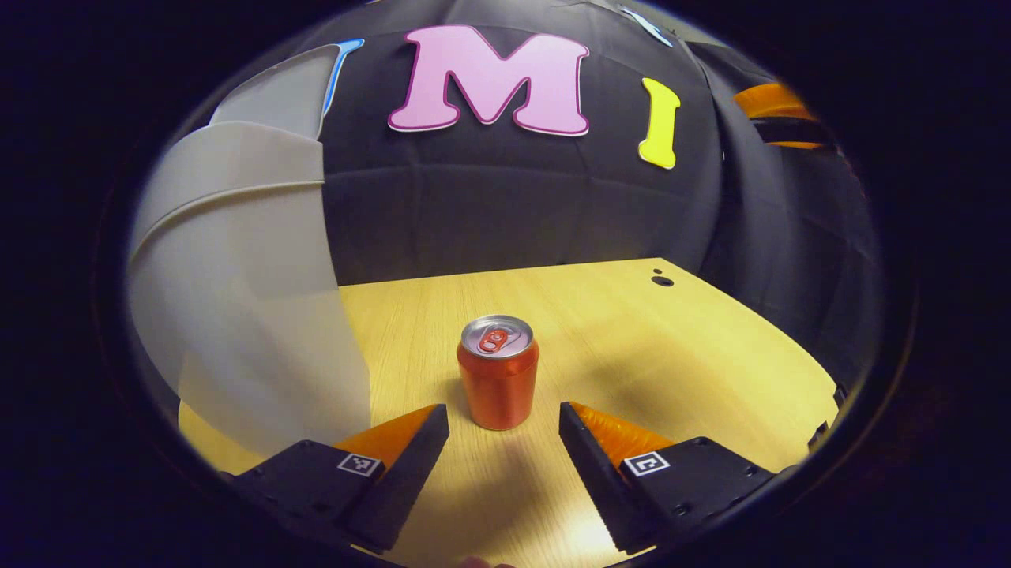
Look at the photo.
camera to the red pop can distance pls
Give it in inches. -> 6.8 inches.
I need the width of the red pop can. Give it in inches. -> 2.2 inches.
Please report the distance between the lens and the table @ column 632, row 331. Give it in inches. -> 14.2 inches.
